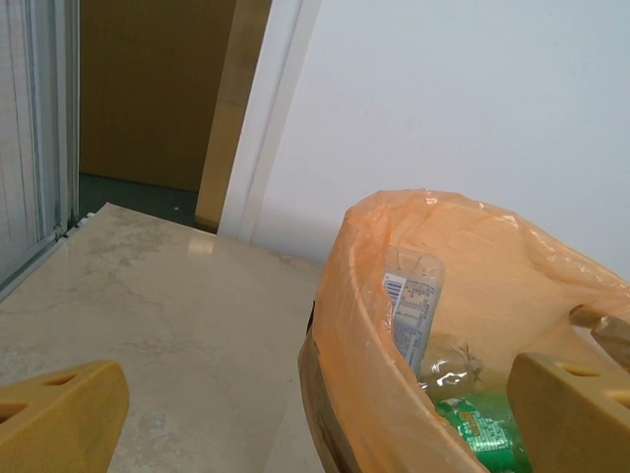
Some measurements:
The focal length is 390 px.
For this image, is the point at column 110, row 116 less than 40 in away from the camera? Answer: Nope.
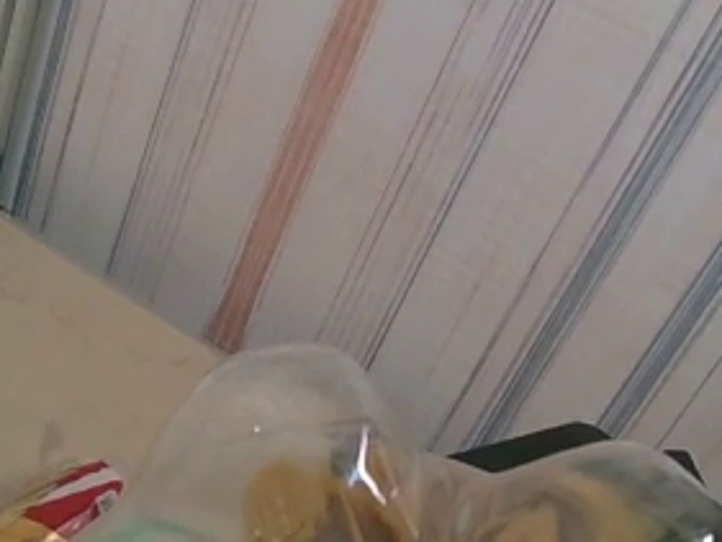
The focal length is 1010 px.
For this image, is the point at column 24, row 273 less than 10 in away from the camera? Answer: Nope.
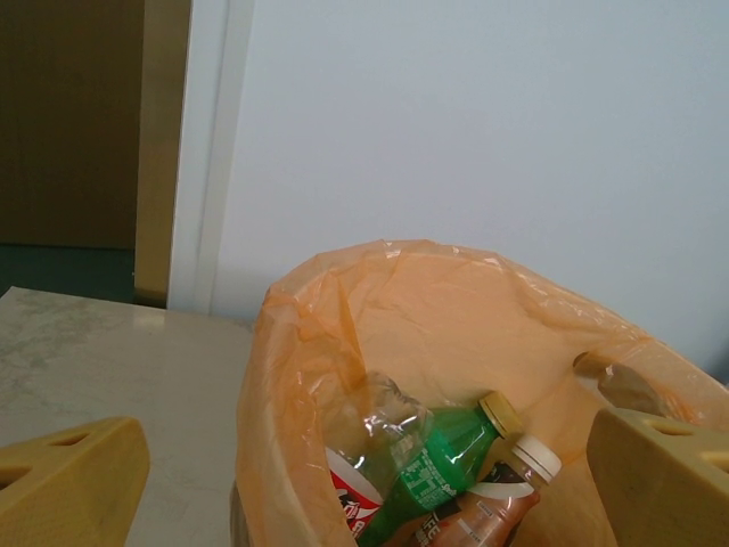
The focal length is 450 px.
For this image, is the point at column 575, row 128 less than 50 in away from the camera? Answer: Yep.
